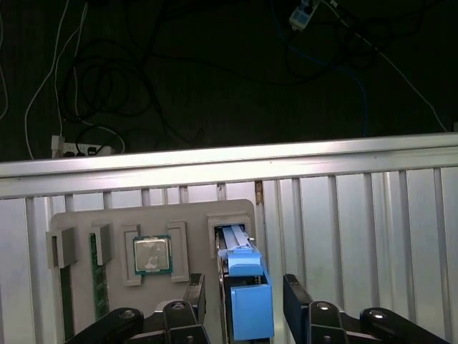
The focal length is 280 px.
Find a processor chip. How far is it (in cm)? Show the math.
Location: (152, 254)
Edges: (151, 236), (154, 273)
Size in pixels = √((154 − 151)² + (273 − 236)²) = 37 px
Actual size ≈ 3.6 cm
Depth = focal length × actual size / size in pixels = 280 × 3.6 / 37 = 27.2 cm
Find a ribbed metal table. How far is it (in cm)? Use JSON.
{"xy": [358, 216], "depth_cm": 30.5}
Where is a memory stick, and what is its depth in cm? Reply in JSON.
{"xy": [96, 275], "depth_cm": 26.4}
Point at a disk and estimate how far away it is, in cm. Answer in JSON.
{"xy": [243, 275], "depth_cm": 14.5}
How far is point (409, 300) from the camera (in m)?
0.31
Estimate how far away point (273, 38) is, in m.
1.13
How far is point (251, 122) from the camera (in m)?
1.13
